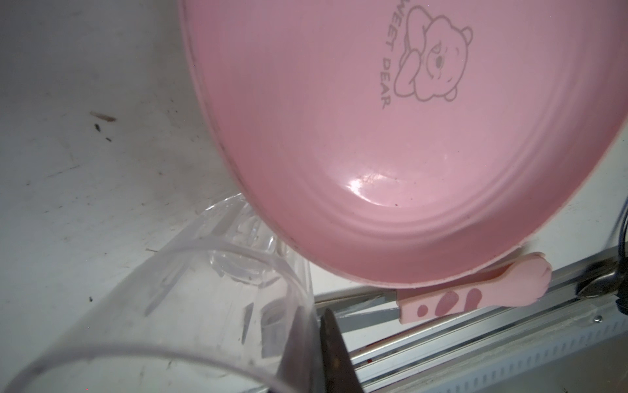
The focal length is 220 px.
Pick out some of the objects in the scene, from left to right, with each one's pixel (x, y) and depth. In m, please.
pink bowl: [399, 143], 0.113 m
pink handled knife: [520, 281], 0.171 m

